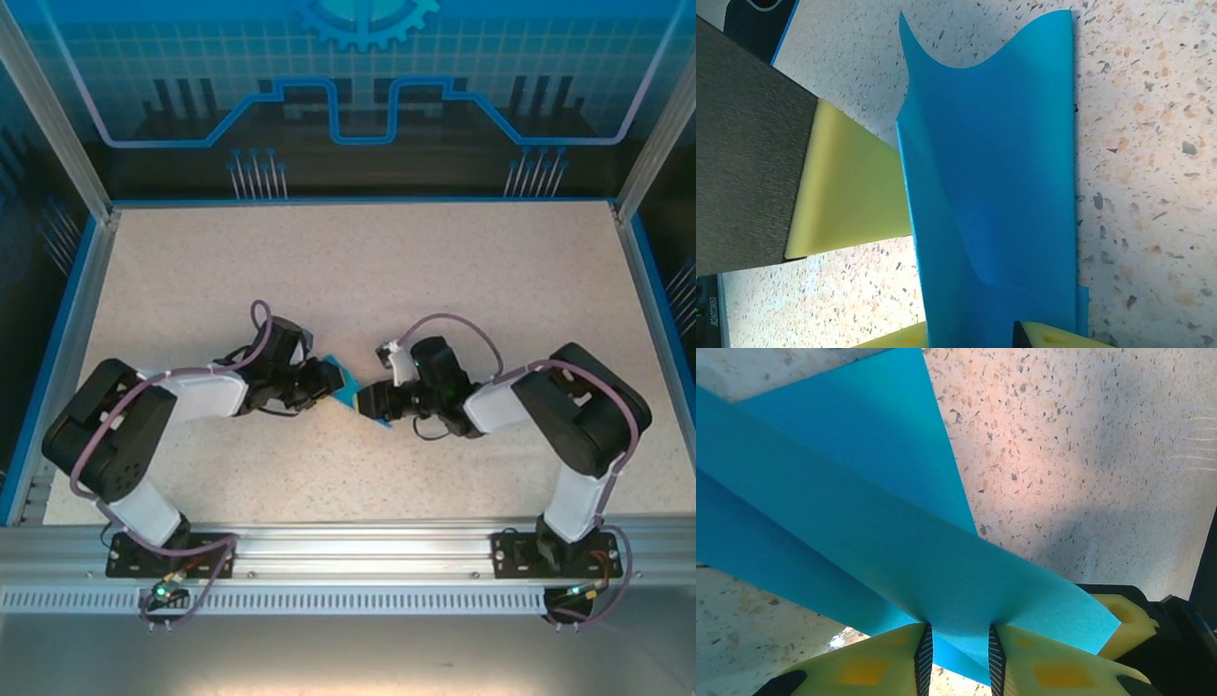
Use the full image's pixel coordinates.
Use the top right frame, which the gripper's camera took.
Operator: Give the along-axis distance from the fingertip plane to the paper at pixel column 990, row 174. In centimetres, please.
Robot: 5.2cm
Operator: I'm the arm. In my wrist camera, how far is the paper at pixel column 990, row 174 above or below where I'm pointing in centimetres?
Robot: 2.9cm up
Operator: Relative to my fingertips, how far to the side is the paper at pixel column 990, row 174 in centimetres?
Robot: 0.5cm to the right
